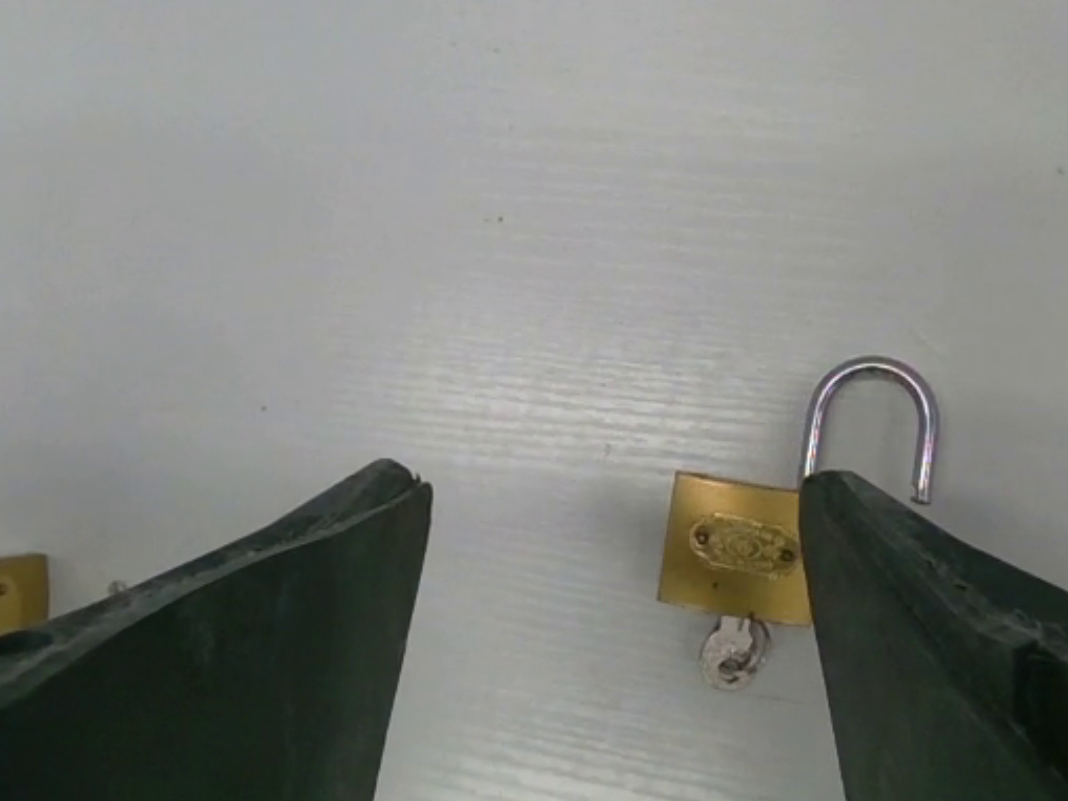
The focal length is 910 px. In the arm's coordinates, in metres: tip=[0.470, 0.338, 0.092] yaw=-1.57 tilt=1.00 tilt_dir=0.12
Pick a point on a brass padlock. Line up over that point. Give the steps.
Brass padlock: pixel (732, 551)
Where the gripper would land: (666, 483)
Error right in the image ≈ 0.016 m
Error up in the image ≈ -0.016 m
Image right, in the arm's axes = (cos(yaw), sin(yaw)) = (cos(-1.57), sin(-1.57)) = (0.001, -1.000)
Image up, in the arm's axes = (-sin(yaw), cos(yaw)) = (1.000, 0.001)
Move = error right × image right + error up × image up = 0.016 × (0.001, -1.000) + (-0.016) × (1.000, 0.001) = (-0.016, -0.016) m
Target = tip + move = (0.470, 0.338) + (-0.016, -0.016) = (0.454, 0.322) m
Length of the move = √((-0.016)² + (-0.016)²) = 0.023 m
Lined up to begin with (within 0.02 m)? 0.023 ≥ 0.02, so no
